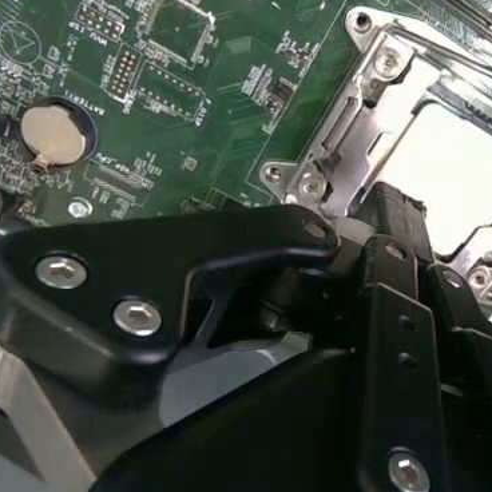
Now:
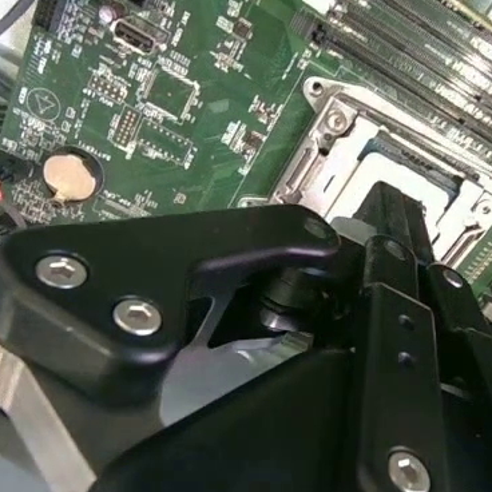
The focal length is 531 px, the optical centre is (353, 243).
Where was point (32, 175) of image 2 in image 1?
[9, 134]
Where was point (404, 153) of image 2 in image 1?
[468, 106]
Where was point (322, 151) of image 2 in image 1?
[368, 103]
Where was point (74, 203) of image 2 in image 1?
[60, 169]
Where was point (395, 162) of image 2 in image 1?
[457, 117]
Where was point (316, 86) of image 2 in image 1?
[361, 19]
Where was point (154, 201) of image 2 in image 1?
[158, 167]
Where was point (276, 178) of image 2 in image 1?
[308, 138]
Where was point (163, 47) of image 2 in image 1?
out of view
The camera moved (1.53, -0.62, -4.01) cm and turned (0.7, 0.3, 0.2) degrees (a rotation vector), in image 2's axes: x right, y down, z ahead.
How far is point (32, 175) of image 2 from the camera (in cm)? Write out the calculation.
In image 1: (9, 134)
Lens distortion: too large to triangulate
Depth by eye ≈ 21.4 cm
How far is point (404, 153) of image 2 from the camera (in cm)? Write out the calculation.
In image 1: (468, 106)
Lens distortion: small
With the camera's turn undone = (468, 106) rotated by (-0.7, -0.3, -0.2) degrees = (464, 113)
Shift in x = 464 − 404 = 60 px
Pixels from centre = 464 − 353 = 111 px
Depth = (focal length × move right − pixels from centre × move ahead) ÷ shift = (531 × 1.53 − 111 × (-4.01)) ÷ 60 = (812.43 − (-445.11)) ÷ 60 = 1257.54 ÷ 60 = 21.0 cm
